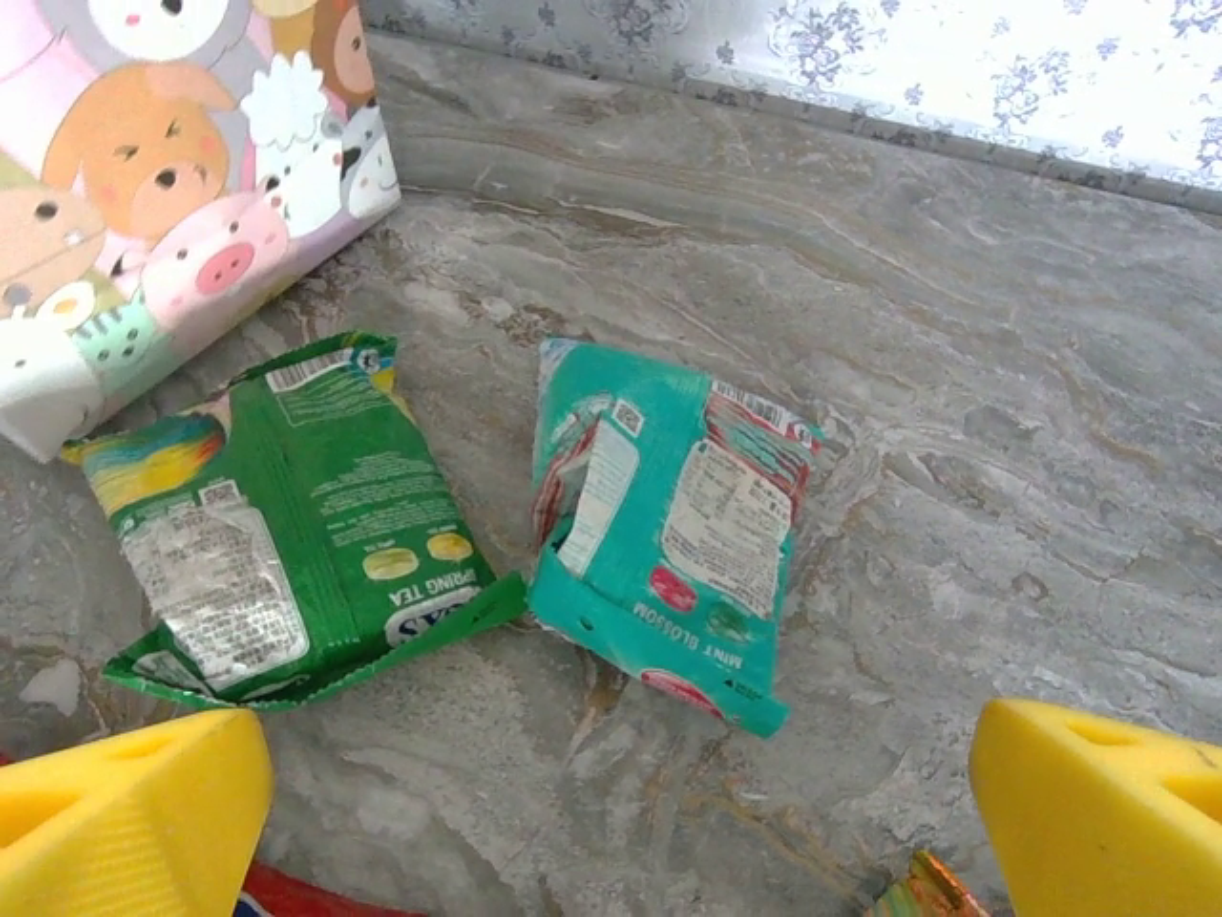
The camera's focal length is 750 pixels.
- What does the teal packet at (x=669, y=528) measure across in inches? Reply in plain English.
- The teal packet at (x=669, y=528) is roughly 3.9 inches across.
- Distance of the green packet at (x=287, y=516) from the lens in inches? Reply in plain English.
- From the viewpoint of this photo, the green packet at (x=287, y=516) is 10.0 inches away.
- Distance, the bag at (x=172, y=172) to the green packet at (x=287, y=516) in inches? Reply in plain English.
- From the bag to the green packet at (x=287, y=516) it is 5.4 inches.
